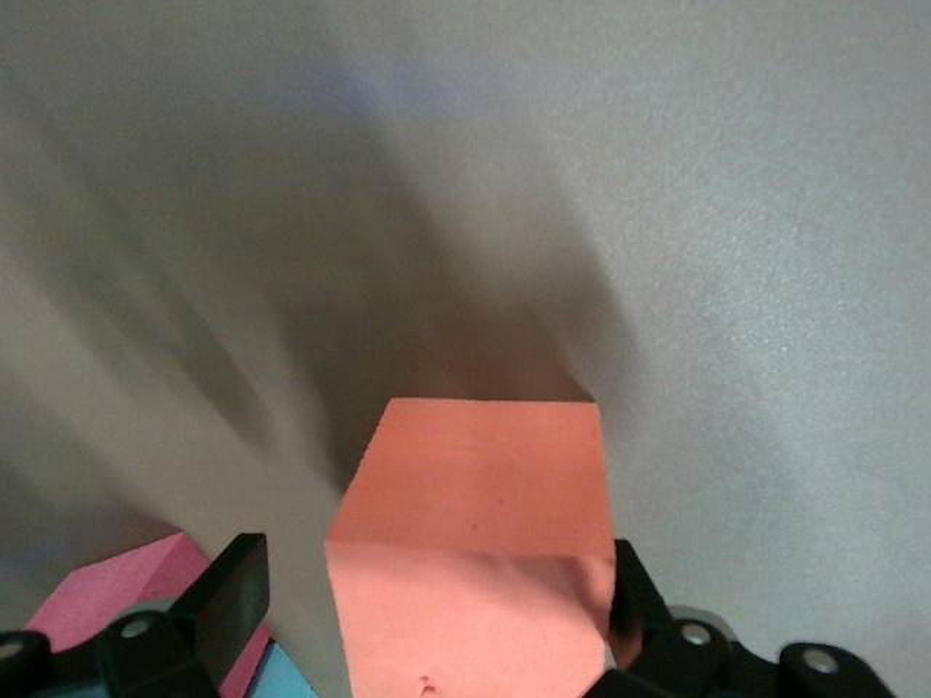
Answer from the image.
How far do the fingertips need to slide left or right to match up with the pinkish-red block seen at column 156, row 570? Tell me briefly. About 98 mm to the left, I think.
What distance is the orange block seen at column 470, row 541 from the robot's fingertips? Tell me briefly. That's about 55 mm.
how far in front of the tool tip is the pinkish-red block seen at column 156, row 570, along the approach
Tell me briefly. Looks like 28 mm.
